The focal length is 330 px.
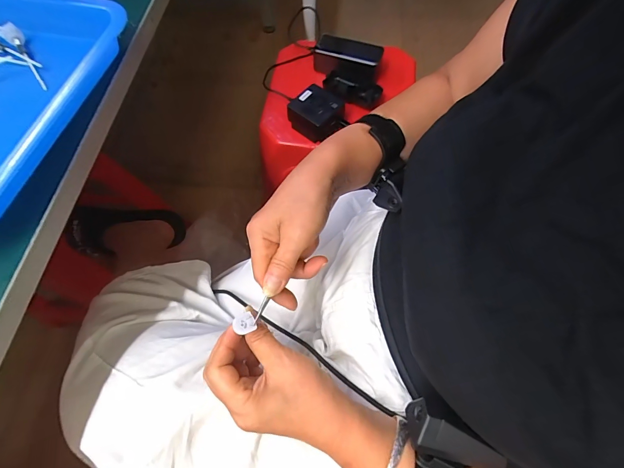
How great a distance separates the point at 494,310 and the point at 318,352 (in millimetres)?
199

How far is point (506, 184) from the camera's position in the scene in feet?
0.740

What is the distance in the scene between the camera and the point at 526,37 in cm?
24.3

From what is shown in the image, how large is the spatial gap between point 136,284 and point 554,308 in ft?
1.369

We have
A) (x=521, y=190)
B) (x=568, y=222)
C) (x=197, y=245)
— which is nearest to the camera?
(x=568, y=222)

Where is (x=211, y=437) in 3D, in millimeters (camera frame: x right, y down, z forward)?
(-90, 181, 294)

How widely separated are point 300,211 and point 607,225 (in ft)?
0.654

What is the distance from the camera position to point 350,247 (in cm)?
38.6

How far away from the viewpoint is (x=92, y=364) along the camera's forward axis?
1.024ft

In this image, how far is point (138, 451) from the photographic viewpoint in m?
0.269

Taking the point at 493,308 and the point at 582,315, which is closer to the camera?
the point at 582,315

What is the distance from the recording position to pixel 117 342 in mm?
330

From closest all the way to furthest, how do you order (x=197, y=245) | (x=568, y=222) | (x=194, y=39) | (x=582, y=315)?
(x=582, y=315) < (x=568, y=222) < (x=197, y=245) < (x=194, y=39)

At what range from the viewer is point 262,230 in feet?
0.931

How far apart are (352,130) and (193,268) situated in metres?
0.280

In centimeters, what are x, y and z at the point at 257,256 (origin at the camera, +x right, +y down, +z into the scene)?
(-4.9, 2.0, 29.1)

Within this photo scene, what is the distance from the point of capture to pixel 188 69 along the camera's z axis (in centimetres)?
124.3

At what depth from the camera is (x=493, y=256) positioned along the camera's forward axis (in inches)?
8.47

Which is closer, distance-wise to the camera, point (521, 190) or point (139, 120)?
point (521, 190)

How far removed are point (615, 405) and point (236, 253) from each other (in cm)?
85.4

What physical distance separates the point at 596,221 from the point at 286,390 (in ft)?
0.760

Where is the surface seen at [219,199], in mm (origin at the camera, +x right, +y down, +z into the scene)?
(-303, -115, 1079)
